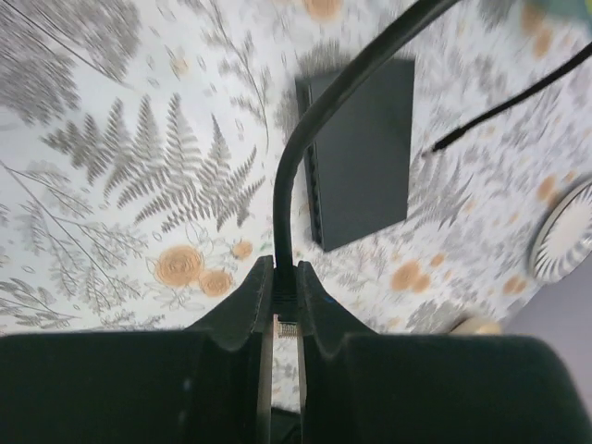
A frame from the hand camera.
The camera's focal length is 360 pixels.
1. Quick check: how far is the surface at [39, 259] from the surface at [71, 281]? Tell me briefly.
Roughly 29 mm.
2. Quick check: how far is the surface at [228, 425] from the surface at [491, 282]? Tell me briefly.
Roughly 622 mm.
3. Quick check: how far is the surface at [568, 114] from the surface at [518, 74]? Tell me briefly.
Roughly 139 mm.
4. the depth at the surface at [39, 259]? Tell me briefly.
It's roughly 255 mm from the lens.
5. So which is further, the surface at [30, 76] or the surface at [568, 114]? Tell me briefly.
It's the surface at [568, 114].
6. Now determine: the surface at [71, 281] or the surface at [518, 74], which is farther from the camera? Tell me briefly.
That's the surface at [518, 74].
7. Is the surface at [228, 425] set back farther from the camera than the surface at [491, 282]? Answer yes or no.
no
